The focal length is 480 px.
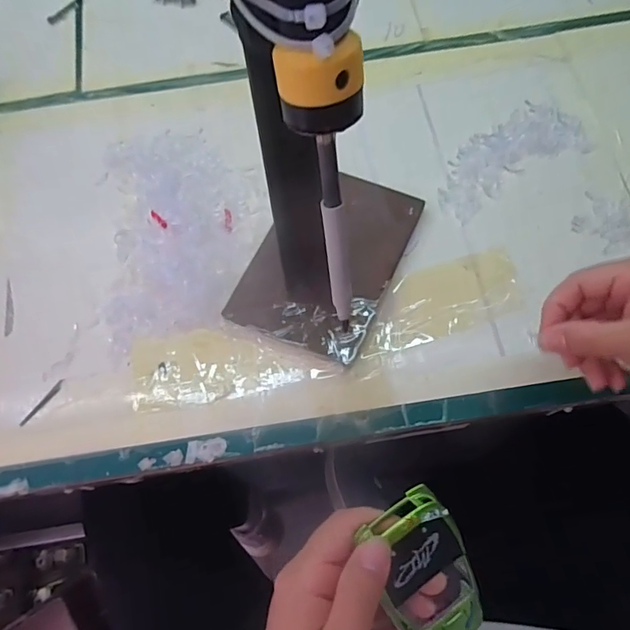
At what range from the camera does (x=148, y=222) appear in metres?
0.385

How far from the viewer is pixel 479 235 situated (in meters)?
0.375

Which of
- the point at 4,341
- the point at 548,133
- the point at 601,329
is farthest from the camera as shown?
the point at 548,133

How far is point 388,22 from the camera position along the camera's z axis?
18.25 inches

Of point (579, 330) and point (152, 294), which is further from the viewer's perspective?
point (152, 294)

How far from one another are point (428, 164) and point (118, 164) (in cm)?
26.1

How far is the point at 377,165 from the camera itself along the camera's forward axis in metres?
0.404

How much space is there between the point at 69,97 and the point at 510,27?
1.365 feet

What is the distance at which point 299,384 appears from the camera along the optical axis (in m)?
0.329

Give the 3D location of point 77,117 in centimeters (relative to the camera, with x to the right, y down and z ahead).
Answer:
(-21.3, -17.5, 43.8)

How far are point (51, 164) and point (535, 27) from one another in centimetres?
45.6

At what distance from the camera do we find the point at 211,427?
1.049 feet

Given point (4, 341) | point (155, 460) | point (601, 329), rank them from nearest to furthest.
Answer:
point (601, 329) → point (155, 460) → point (4, 341)

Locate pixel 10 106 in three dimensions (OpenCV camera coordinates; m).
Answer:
(-0.275, -0.186, 0.443)

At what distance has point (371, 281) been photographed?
0.345 m

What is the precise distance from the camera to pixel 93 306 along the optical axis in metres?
0.358

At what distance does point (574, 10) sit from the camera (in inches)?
18.56

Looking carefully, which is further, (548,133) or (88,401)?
(548,133)

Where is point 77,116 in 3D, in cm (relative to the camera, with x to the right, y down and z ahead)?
(-21.3, -17.6, 43.9)

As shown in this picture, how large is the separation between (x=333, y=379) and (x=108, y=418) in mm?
160

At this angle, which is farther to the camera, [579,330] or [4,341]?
[4,341]

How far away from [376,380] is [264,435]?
8.5 centimetres

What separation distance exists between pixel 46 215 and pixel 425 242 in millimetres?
308
